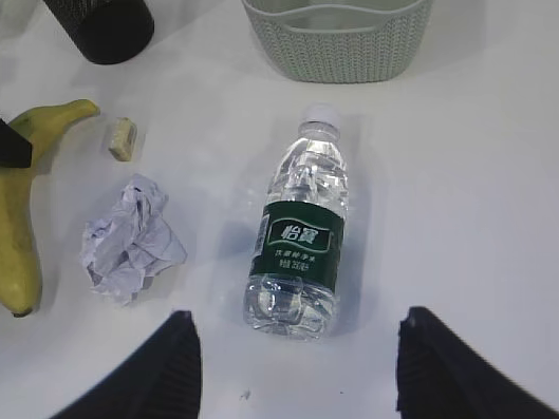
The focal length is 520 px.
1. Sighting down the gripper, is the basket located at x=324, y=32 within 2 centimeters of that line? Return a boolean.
false
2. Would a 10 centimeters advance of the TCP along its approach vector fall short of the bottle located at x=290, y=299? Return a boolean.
true
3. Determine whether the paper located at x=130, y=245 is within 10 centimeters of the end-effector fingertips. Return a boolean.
false
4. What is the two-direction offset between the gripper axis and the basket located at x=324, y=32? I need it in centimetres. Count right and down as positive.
(2.8, -3.8)
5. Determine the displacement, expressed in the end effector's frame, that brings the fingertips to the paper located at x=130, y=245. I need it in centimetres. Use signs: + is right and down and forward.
(-11.5, 10.2, 23.7)
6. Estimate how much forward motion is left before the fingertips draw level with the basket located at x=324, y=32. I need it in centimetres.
30.9
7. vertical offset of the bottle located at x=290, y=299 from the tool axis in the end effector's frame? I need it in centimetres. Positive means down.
11.1
